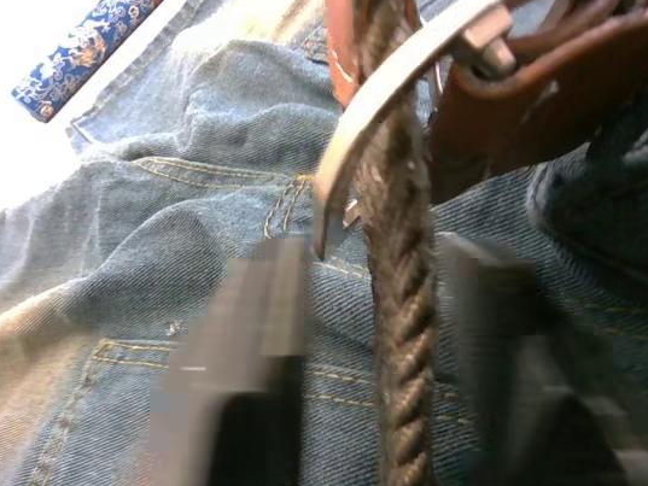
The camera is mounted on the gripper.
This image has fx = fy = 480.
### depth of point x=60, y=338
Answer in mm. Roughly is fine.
201

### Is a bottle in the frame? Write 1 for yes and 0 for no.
0

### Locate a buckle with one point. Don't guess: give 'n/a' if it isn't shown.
x=441, y=34

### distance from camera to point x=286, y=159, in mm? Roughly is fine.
189

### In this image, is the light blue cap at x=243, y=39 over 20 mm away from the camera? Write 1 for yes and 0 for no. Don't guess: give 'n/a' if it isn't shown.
n/a

